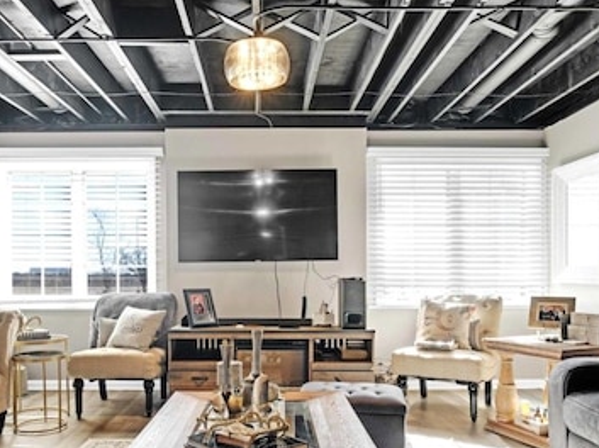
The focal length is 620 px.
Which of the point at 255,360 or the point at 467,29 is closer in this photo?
the point at 255,360

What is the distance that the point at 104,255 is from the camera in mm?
5685

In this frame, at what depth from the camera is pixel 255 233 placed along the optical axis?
5.37 meters

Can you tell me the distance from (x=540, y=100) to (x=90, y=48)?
3601 millimetres

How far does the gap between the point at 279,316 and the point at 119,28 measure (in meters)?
2.78

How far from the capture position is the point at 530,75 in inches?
190

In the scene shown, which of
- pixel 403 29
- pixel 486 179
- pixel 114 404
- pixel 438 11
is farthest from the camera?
pixel 486 179

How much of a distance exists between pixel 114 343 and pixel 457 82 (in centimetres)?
342

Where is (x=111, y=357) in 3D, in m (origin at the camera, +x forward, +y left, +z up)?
(4.45, 1.40, -0.99)

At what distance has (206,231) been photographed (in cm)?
538

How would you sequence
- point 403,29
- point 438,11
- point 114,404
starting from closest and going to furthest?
point 438,11 < point 403,29 < point 114,404

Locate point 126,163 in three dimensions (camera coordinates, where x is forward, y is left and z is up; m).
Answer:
(5.75, 1.62, 0.55)

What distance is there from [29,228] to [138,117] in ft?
4.76

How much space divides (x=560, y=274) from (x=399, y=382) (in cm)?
179

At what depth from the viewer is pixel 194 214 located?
5387mm

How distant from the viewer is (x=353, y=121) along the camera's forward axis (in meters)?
5.72

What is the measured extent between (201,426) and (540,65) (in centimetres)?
358

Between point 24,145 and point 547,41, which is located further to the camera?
point 24,145

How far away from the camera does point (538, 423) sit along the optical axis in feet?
12.9

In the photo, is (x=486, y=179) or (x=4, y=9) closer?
(x=4, y=9)

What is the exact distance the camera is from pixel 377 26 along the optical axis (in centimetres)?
369

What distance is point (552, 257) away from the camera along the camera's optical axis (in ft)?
19.0

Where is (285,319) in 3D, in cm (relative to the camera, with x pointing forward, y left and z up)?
(531, 12, -84)
